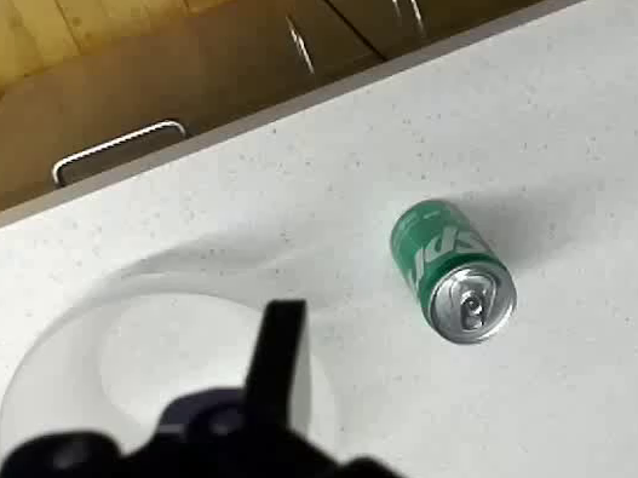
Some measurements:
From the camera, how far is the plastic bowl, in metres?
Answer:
about 0.601 metres
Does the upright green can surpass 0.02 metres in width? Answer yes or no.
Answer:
yes
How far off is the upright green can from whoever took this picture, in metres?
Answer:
about 0.509 metres
